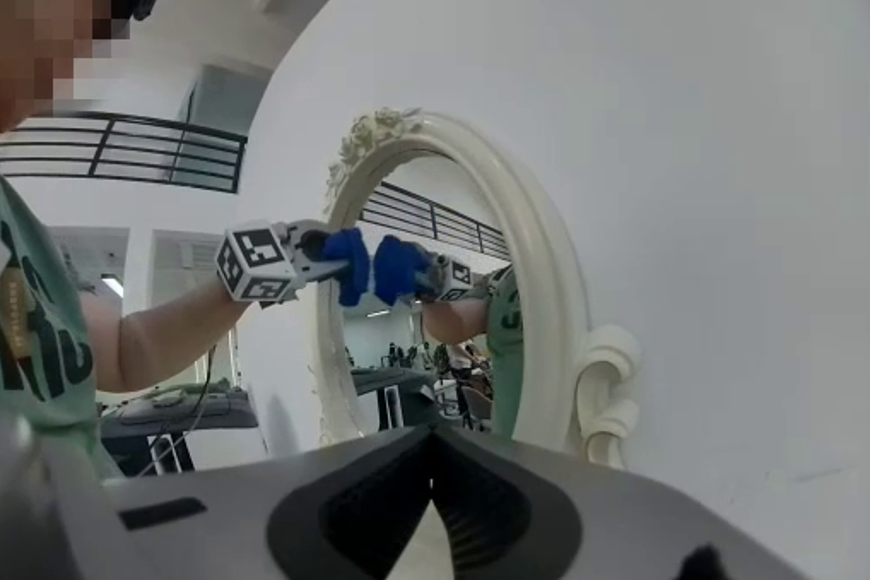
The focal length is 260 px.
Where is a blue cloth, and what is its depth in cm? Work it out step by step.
Position in the image: (346, 245)
Opposite edges: (337, 233), (360, 298)
Size in the image = sqrt((360 - 337)^2 + (298 - 233)^2) = 69 px
True size: about 10.7 cm
Distance = focal length * true size / size in the image = 260 * 10.7 / 69 = 40.3 cm
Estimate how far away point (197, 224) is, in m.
1.862
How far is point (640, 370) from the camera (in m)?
0.186
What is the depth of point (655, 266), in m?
0.178
